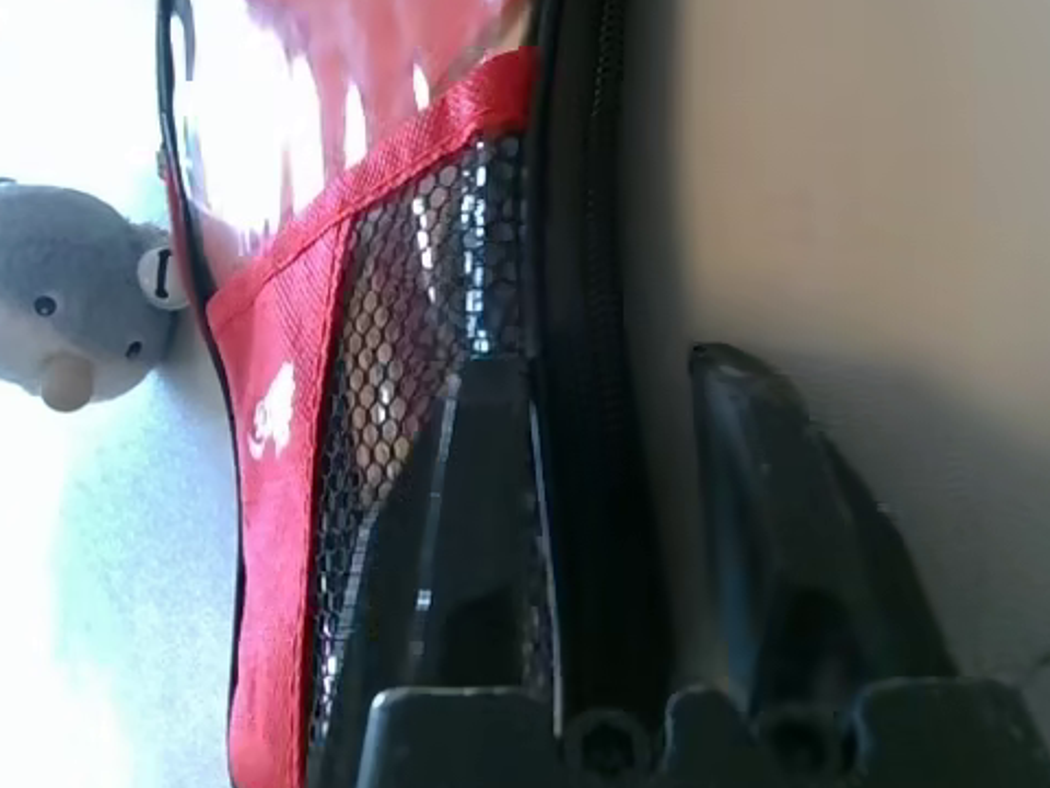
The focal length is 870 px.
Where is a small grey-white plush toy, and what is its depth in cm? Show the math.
Position in the image: (29, 294)
Opposite edges: (2, 379), (87, 192)
Apparent span = sqrt((87 - 2)^2 + (379 - 192)^2) = 205 px
Real span: about 6.8 cm
Distance from the camera = focal length * real span / apparent span = 870 * 6.8 / 205 = 28.9 cm
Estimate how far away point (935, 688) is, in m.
0.062
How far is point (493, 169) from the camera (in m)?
0.127
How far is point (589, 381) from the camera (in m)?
0.121
